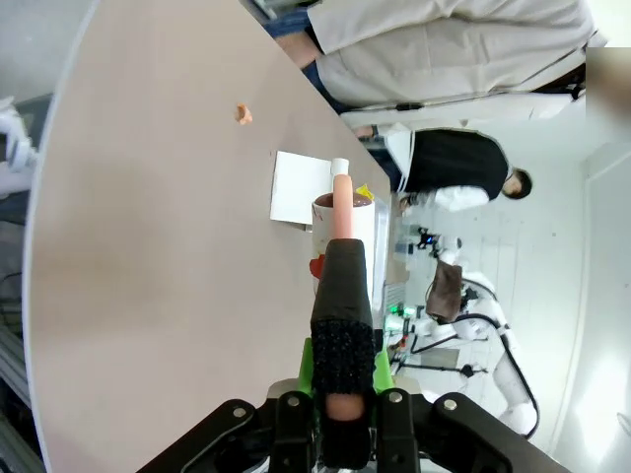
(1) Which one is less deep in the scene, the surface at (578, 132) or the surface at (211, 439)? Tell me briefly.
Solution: It's the surface at (211, 439).
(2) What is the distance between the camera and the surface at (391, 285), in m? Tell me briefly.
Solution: 2.42 m, roughly.
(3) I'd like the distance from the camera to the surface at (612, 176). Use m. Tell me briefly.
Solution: Its depth is about 2.54 m.
